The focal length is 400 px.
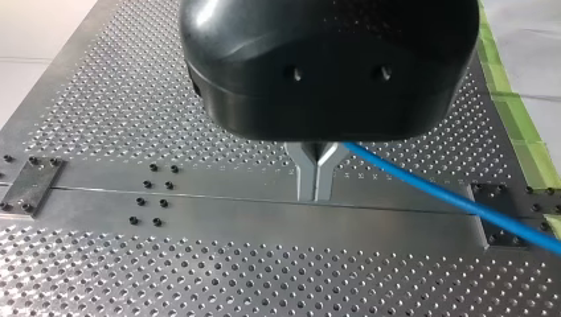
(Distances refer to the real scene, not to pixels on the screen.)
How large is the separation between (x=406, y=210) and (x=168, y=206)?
0.317m

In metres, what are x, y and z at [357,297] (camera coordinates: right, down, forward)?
(0.082, 0.144, 0.456)

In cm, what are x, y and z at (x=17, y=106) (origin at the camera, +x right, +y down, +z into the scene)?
(-43.5, -10.6, 65.6)

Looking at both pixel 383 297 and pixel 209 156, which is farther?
pixel 209 156

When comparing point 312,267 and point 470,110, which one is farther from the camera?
point 470,110

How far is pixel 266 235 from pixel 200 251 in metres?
0.083

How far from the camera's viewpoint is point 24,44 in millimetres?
777

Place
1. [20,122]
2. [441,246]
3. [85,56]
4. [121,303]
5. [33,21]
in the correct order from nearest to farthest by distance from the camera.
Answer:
[121,303] → [441,246] → [20,122] → [85,56] → [33,21]

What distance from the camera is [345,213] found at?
0.532m

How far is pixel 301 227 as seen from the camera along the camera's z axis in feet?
1.690

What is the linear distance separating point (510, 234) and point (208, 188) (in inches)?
15.63

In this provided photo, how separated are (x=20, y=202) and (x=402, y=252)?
1.623 feet

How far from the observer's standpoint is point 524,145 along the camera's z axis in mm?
618

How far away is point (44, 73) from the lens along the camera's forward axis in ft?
2.342

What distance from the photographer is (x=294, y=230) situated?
513mm

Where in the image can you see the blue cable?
(451, 197)

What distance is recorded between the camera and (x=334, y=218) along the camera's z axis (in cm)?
52.5

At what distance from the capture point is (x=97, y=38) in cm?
78.9
